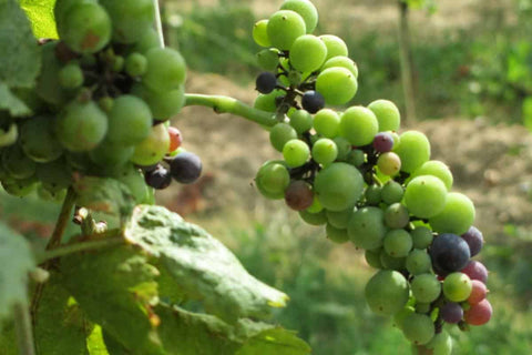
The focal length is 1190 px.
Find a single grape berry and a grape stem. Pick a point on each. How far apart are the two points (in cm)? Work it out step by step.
Single grape berry: pixel (185, 168), depth ≈ 44.8 cm
Grape stem: pixel (231, 108), depth ≈ 44.0 cm
Offset across the image ≈ 2.8 cm
Depth offset = 44.8 - 44.0 = 0.8 cm
Straight-line distance = √(offset across the image² + depth offset²) = √(2.8² + 0.8²) = 2.9 cm
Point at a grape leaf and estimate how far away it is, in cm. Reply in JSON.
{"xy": [202, 265], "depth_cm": 39.7}
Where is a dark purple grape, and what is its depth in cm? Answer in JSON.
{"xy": [449, 253], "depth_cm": 43.7}
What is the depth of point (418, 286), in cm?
43.5
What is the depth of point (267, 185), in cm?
43.2
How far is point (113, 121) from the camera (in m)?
0.376
